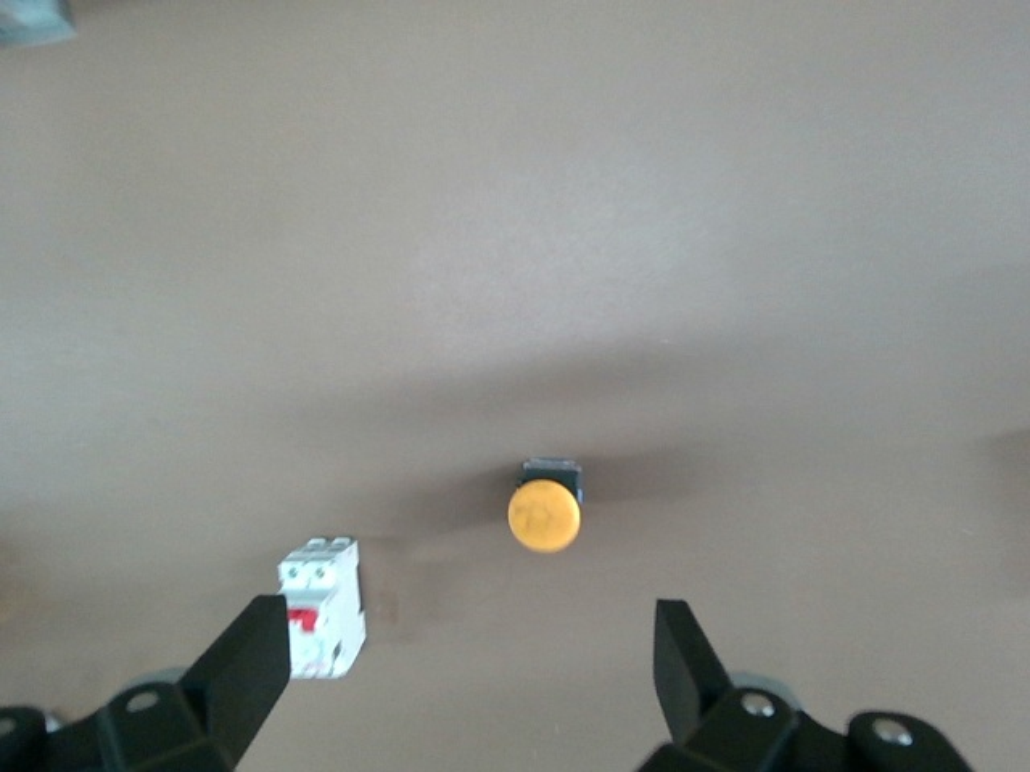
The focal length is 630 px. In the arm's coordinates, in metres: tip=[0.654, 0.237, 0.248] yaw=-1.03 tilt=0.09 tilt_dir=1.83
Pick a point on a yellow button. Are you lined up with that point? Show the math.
Yellow button: pixel (541, 510)
Spot straight below the gripper: (532, 444)
Gap right in the picture ≈ 0.009 m
Gap up in the picture ≈ -0.022 m
Picture right, in the arm's axes = (cos(yaw), sin(yaw)) = (cos(-1.03), sin(-1.03)) = (0.515, -0.857)
Picture up, in the arm's axes = (-sin(yaw), cos(yaw)) = (0.857, 0.515)
Move = gap right × picture right + gap up × picture up = 0.009 × (0.515, -0.857) + (-0.022) × (0.857, 0.515) = (-0.014, -0.019) m
Target = tip + move = (0.654, 0.237) + (-0.014, -0.019) = (0.640, 0.218) m
Length of the move = √((-0.014)² + (-0.019)²) = 0.024 m
Lined up (within 0.02 m)? 0.024 ≥ 0.02, so no
